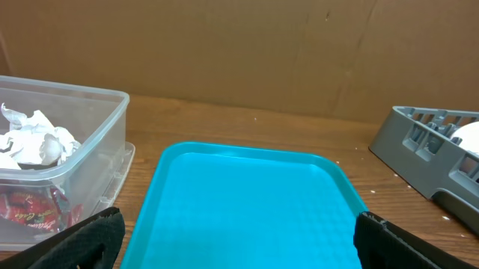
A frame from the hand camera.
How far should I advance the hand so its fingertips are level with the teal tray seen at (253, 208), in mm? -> 179 millimeters
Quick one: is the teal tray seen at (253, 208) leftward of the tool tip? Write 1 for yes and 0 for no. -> 0
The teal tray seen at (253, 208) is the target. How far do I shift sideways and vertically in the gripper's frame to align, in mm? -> right by 18 millimeters and down by 160 millimeters
